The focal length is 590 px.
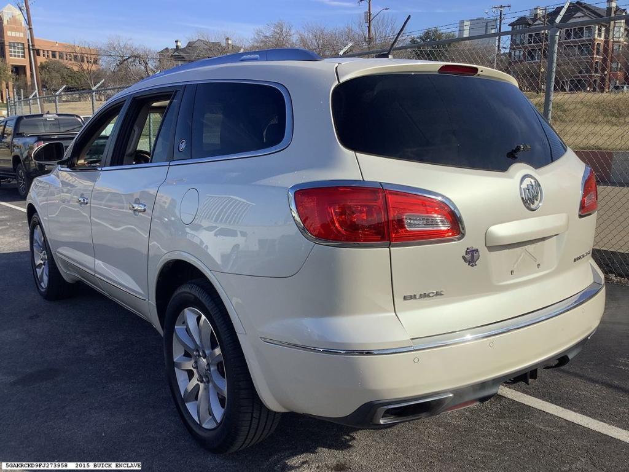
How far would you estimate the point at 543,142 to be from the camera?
114 inches

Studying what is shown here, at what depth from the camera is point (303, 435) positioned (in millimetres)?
3094

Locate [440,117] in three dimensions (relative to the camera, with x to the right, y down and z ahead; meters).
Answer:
(0.55, -0.52, 2.55)

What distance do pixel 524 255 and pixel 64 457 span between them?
242cm

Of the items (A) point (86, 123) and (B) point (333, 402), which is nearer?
(B) point (333, 402)

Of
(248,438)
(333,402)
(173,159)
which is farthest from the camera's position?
(173,159)

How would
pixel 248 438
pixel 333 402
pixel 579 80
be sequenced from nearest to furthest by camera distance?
pixel 333 402, pixel 248 438, pixel 579 80

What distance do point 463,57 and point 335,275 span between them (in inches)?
229

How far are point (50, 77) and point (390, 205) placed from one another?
73688 mm

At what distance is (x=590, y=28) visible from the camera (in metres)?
6.50

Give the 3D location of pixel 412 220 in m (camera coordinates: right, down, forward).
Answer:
(0.37, -0.06, 2.23)

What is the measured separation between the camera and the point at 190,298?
114 inches

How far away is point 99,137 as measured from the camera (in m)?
4.78

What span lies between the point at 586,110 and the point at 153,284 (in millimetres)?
6805

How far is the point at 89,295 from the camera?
18.5 ft

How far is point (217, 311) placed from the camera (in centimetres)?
270

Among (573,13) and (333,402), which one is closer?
(333,402)

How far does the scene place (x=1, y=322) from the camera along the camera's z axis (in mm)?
4953

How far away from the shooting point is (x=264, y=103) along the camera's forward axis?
2.81 m

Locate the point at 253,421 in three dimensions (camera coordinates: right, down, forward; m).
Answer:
(-0.28, 0.85, 2.67)

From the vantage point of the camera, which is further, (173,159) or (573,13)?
(573,13)

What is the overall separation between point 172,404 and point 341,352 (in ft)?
5.51

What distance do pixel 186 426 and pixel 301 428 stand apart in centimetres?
61
